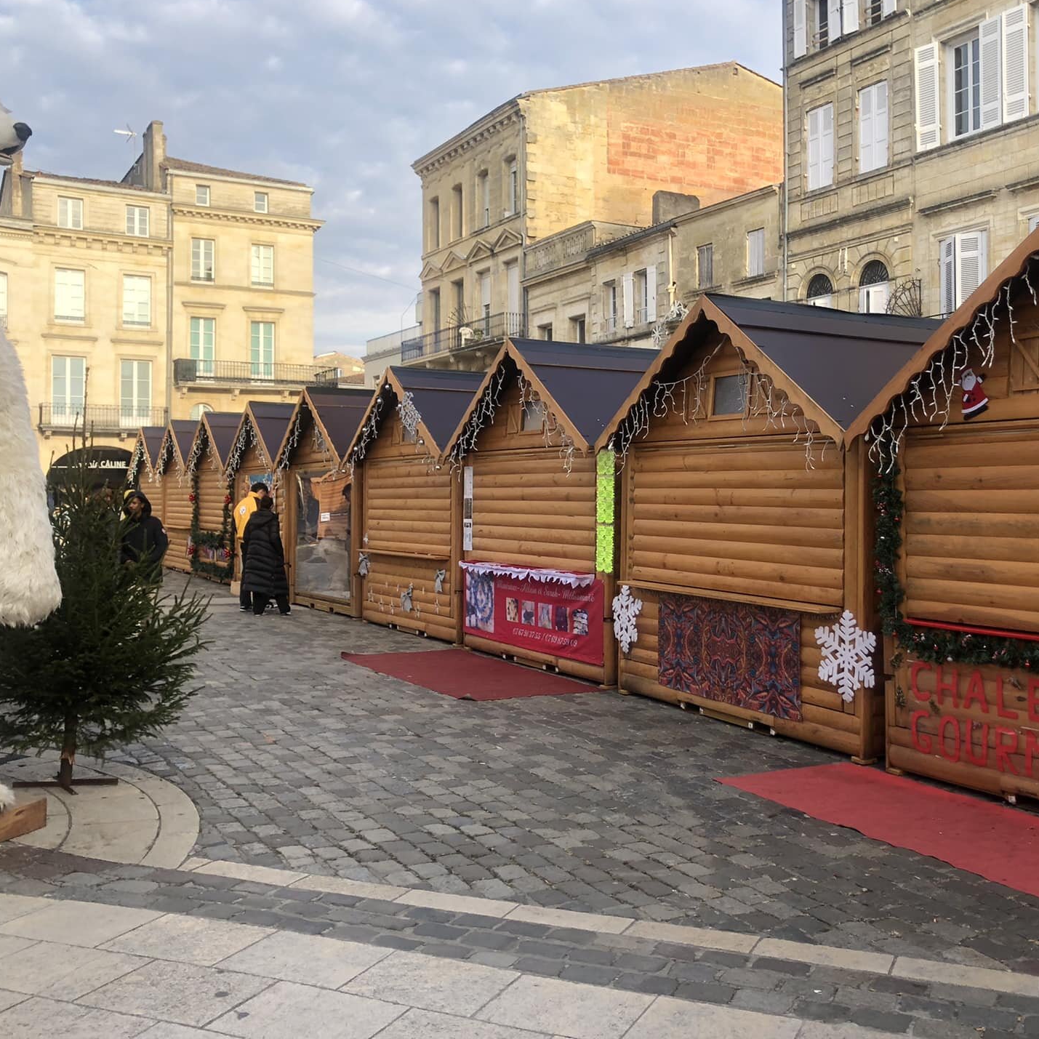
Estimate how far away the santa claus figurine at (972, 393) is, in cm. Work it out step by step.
Edge pixels: (969, 368), (972, 418)
Real size ≈ 31.4 cm
Apparent size = √((972 - 969)² + (418 - 368)²) = 50 px
Focal length ≈ 1150 px
Depth = focal length × real size / apparent size = 1150 × 31.4 / 50 = 722.2 cm
